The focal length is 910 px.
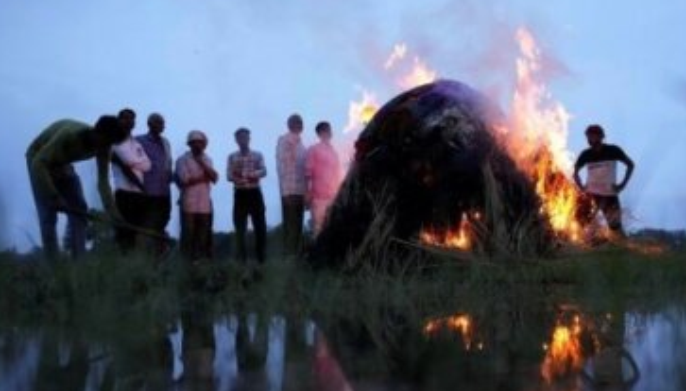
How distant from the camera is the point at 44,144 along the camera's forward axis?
7.44m

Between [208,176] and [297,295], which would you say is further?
[208,176]

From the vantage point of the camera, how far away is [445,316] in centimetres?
381

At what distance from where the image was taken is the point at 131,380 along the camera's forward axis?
1992 mm

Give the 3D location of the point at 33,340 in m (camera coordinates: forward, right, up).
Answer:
(2.71, -0.91, -0.43)

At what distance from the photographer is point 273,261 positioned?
4.43 metres

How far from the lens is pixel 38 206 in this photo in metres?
7.46

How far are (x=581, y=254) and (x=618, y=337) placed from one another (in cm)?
452

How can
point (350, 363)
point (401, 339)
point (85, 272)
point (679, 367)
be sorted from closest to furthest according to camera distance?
1. point (679, 367)
2. point (350, 363)
3. point (401, 339)
4. point (85, 272)

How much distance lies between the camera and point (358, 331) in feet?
10.6

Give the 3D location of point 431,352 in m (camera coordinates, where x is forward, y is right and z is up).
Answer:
(2.49, 0.25, -0.43)

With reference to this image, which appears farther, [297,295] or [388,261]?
[388,261]

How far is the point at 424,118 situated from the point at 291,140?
330cm

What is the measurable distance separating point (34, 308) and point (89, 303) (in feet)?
2.14

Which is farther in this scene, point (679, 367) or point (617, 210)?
point (617, 210)

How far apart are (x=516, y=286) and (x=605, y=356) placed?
3457 mm

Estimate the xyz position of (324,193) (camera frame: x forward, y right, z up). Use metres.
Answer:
(10.63, -0.22, 0.02)

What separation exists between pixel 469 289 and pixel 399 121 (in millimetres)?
2796

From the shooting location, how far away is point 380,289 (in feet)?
16.2

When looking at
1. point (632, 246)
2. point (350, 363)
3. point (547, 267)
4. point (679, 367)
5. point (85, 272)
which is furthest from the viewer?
point (632, 246)

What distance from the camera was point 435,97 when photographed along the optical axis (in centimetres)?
798

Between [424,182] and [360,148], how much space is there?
0.83 meters

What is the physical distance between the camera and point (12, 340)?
105 inches
